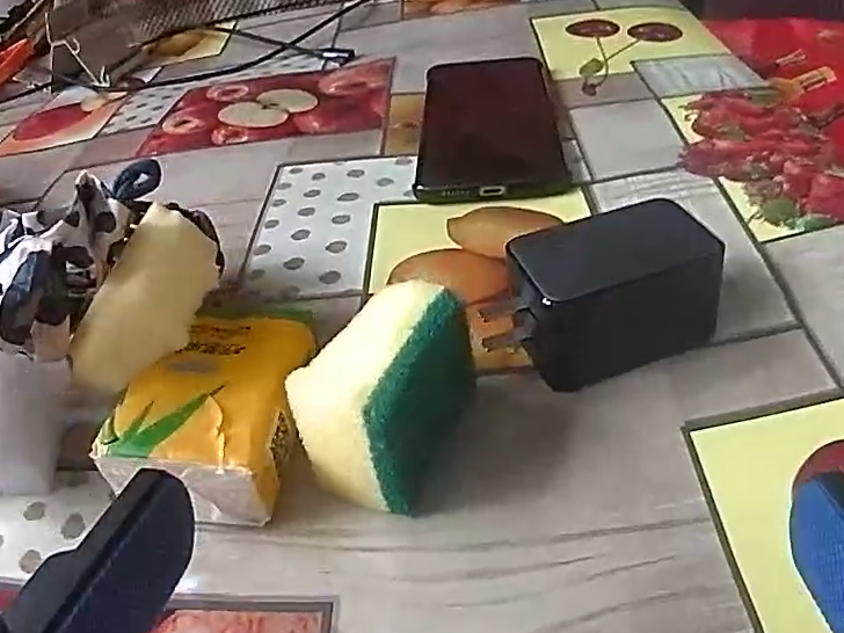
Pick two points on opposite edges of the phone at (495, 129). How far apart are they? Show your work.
Physical size ≈ 7.4 cm
Edges: (420, 133), (559, 126)
Size in the image = √((559 − 420)² + (133 − 126)²) = 139 px
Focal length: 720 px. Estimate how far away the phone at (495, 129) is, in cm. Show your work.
Distance from the camera = focal length × physical size ÷ size in the image = 720 × 7.4 ÷ 139 = 38.3 cm
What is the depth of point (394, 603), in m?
0.166
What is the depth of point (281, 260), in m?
0.299
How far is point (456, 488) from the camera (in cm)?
19.6
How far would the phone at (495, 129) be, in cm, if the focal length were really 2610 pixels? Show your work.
Distance from the camera = focal length × physical size ÷ size in the image = 2610 × 7.4 ÷ 139 = 138.9 cm
